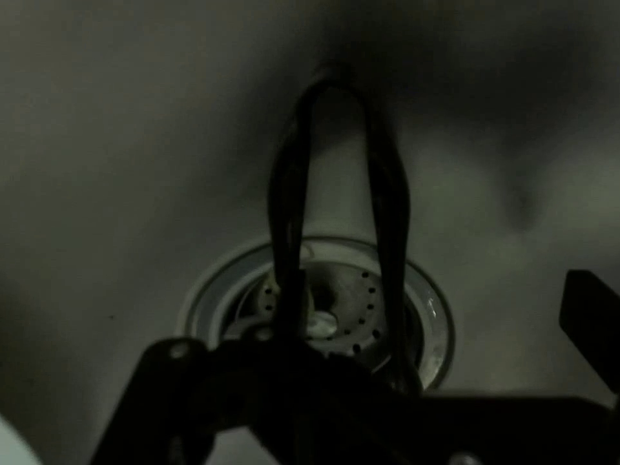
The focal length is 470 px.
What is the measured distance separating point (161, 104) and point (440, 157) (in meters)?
0.092

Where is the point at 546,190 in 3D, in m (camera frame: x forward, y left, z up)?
(0.165, -0.085, 0.015)

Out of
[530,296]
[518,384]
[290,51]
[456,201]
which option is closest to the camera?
[290,51]

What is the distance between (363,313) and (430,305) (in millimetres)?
32

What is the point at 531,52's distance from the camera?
0.141 meters

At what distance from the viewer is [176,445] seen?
83mm

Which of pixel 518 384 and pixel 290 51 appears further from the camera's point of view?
pixel 518 384

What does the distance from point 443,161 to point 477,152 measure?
0.012 metres

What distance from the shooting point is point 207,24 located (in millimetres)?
139

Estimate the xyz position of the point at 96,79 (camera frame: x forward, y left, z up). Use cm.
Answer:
(14.8, 6.4, 4.6)

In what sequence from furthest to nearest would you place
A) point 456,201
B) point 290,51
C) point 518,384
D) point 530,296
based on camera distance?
point 518,384, point 530,296, point 456,201, point 290,51

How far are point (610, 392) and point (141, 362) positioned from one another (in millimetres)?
222

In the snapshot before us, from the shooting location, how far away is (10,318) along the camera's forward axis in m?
0.197

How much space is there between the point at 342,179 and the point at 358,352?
0.322 feet

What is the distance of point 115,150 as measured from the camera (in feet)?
0.523

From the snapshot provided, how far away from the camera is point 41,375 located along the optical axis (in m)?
0.214

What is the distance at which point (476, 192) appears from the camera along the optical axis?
0.166m

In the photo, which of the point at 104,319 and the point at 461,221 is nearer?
the point at 461,221

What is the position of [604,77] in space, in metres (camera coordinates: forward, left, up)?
(0.144, -0.093, 0.049)

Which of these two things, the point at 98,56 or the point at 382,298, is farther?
the point at 382,298

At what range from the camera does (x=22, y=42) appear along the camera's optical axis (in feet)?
0.466

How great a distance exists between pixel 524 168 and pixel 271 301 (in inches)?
4.48

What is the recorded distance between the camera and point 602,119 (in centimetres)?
15.1
